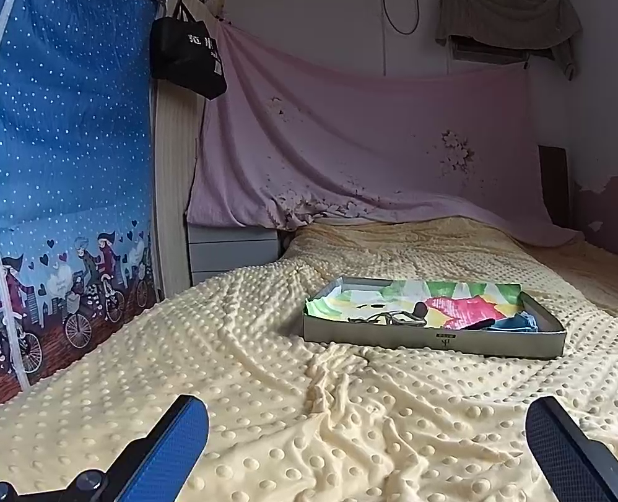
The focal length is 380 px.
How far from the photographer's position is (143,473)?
71 millimetres

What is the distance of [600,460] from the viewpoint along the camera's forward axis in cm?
5.7

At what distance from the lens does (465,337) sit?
42.7 cm

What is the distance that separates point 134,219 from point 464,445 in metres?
1.184

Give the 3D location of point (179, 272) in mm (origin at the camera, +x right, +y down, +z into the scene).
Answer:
(-576, 85, 1628)

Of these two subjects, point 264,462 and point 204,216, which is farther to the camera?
point 204,216

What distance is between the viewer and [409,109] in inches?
72.76

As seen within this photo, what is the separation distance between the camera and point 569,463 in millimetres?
65

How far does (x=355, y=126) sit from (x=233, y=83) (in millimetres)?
681

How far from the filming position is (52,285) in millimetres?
791

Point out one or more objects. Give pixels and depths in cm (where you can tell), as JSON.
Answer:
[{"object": "yellow dotted blanket", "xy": [373, 478], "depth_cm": 23.3}, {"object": "shallow grey box", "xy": [435, 339], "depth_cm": 43.7}, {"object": "pink sheet", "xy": [361, 145], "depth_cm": 185.3}, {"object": "blue fabric wardrobe", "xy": [2, 168]}]

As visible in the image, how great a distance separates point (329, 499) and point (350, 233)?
1312mm

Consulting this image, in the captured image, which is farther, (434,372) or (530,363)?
(530,363)

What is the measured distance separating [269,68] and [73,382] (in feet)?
6.290

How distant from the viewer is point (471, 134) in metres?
1.795

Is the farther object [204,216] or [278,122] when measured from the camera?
[278,122]

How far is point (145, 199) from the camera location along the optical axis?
48.43 inches

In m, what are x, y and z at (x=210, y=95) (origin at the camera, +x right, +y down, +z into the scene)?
(-0.445, -0.685, 1.543)
